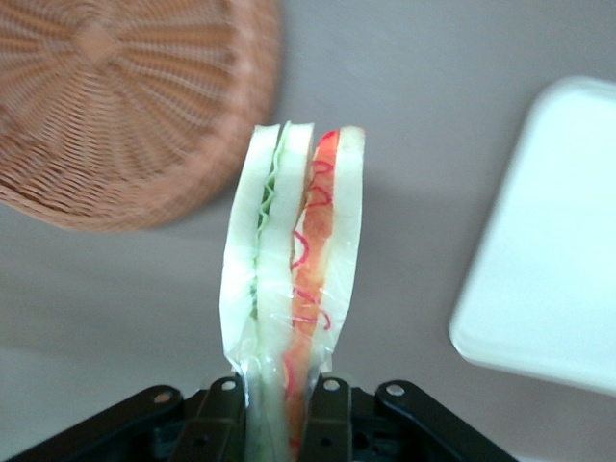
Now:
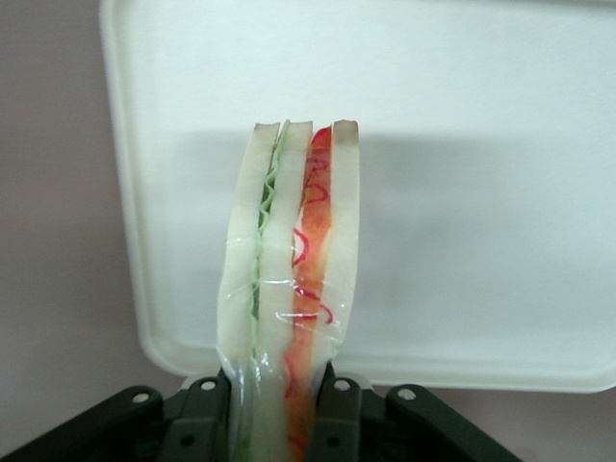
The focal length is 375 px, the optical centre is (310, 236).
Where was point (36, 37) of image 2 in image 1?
[473, 113]
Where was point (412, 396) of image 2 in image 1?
on the gripper
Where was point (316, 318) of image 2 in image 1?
moved
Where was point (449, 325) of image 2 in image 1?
out of view
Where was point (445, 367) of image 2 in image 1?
out of view
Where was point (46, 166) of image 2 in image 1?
[435, 193]
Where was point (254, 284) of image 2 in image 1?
moved
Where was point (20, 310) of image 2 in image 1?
[360, 290]
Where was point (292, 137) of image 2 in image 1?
moved
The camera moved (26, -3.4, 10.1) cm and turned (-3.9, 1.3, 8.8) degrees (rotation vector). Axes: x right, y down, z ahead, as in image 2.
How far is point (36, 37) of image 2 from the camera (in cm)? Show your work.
Match in image 1: (473, 113)
Lens distortion: small
Corrected for the turn = (473, 113) rotated by (3.9, -1.3, -8.8) degrees = (444, 62)
Parallax in x = 444 - 36 = 408 px
Pixels from centre = 444 - 310 = 134 px
Depth = (focal length * move right - pixels from centre * move ahead) / parallax = (375 * 26 - 134 * 10.1) / 408 = (9750 - 1353.4) / 408 = 8396.6 / 408 = 20.6 cm
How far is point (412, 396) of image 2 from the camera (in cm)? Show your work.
Match in image 1: it moves with the camera, so can't triangulate
Depth ~ 10.9 cm
